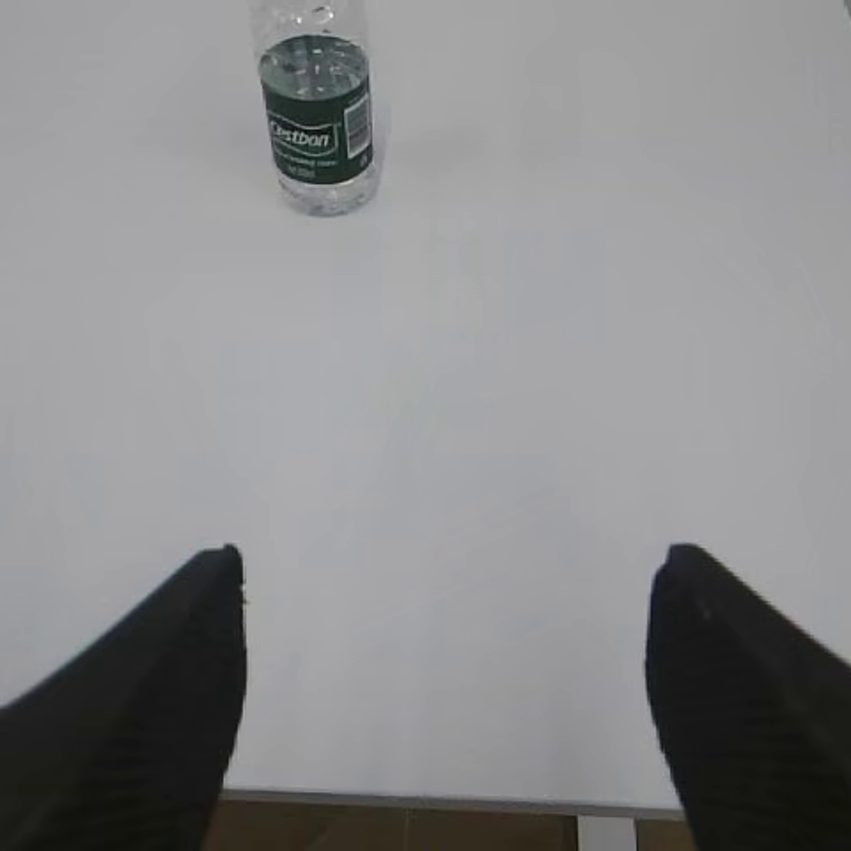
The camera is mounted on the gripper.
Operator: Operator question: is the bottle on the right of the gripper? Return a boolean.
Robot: False
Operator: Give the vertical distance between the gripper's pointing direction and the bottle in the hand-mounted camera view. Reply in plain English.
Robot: Just 1.7 inches up.
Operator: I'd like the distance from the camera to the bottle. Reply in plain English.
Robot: It's 17.0 inches away.
